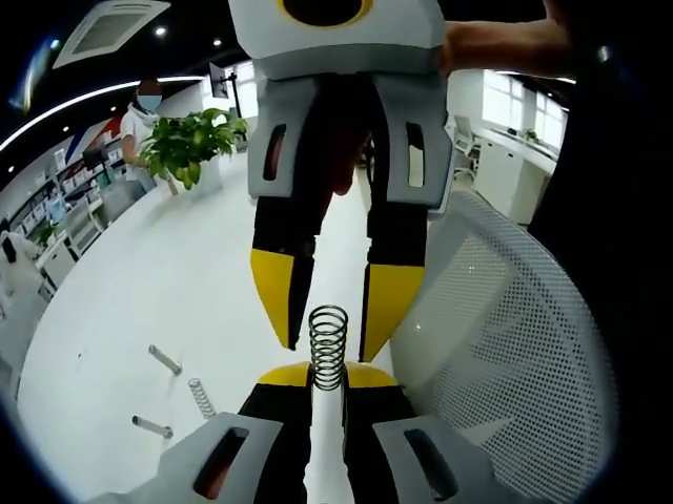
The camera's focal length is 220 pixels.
- Estimate the camera's range to the point at (216, 229). (Unit: meters) Answer in a sentence.
- The point at (216, 229) sits about 0.475 m away.
- distance camera the point at (263, 164)
(Unit: meters) Tell me briefly.
- Roughly 0.083 m from the viewpoint.
- Tell me: the point at (495, 200) or the point at (423, 107), which is nearer the camera? Tell me briefly.
- Closer: the point at (423, 107)
- Tell me the depth offset from the point at (476, 360) to the point at (335, 255). (Unit: meters) Tell me briefly.
- Something like 0.187 m.
- depth of the point at (464, 141)
(Unit: meters) Tell me briefly.
- About 2.119 m from the camera.
- Please determine how far apart the point at (263, 164) and the point at (335, 255) are. (Unit: meters) Tell me briefly.
- Approximately 0.287 m.
